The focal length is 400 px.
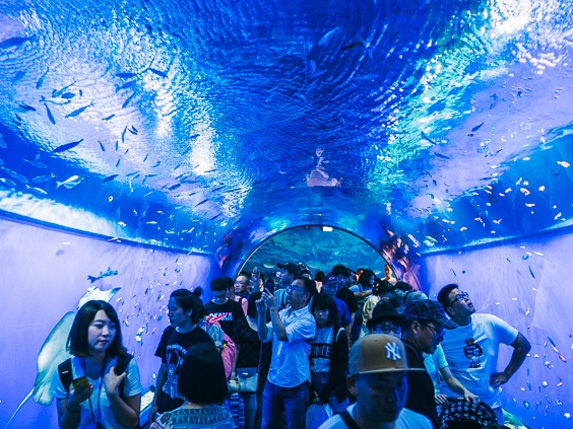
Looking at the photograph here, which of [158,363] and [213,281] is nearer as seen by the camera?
[213,281]

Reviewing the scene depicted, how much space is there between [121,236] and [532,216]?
788 cm

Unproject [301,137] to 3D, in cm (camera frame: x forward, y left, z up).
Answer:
(756, -27, 145)

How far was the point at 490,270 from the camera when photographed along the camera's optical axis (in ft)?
32.2

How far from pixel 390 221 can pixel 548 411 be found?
778cm

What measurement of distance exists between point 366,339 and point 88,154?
550 cm

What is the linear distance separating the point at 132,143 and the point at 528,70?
219 inches

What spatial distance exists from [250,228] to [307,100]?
10.7 m

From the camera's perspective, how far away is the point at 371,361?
191 cm

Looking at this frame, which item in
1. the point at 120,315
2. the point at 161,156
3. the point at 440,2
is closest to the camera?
the point at 440,2

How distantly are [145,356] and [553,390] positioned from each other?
8.54m

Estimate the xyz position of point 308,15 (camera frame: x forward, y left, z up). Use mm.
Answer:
(4088, -218, 2037)

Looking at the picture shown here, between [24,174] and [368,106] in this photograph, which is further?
[368,106]

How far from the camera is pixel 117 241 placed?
323 inches

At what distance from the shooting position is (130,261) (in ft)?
29.8

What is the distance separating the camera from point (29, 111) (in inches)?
182

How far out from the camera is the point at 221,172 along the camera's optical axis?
353 inches

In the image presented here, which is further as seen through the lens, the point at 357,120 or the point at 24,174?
the point at 357,120

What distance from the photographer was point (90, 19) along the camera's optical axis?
374 cm

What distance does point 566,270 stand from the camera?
666 centimetres

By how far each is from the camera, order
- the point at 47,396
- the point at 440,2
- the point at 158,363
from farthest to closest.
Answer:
the point at 158,363 → the point at 440,2 → the point at 47,396

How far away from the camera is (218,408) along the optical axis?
243 cm

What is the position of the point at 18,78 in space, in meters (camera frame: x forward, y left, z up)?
(4.10, 2.81, 1.43)
